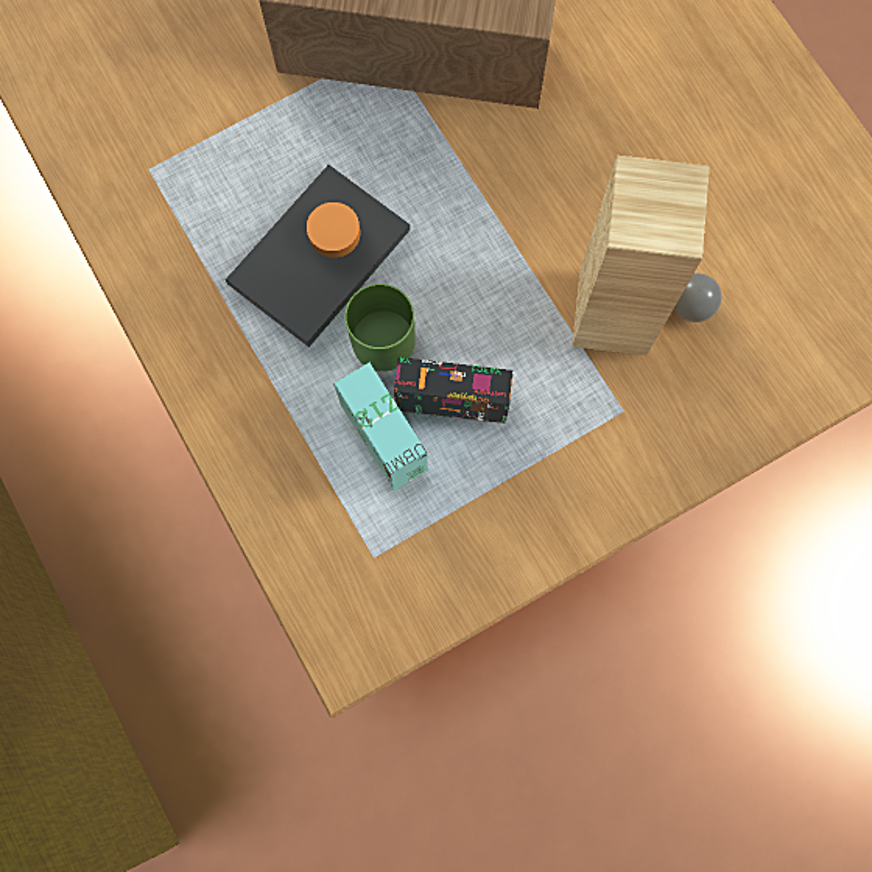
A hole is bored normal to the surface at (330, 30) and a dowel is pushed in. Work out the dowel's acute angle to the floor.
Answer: 0 deg
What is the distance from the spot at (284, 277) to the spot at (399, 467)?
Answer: 20.3 centimeters
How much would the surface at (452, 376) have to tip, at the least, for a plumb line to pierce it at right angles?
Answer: 0 deg
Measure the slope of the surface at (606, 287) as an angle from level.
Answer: 90 deg
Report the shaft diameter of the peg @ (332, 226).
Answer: 4.3 centimeters
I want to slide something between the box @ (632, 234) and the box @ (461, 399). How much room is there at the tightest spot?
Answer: 6.3 centimeters
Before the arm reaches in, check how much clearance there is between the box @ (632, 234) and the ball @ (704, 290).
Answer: 1.3 centimeters
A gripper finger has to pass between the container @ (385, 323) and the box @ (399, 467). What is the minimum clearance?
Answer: 1.2 centimeters
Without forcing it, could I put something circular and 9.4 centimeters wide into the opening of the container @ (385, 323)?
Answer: no
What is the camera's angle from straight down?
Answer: 14 deg
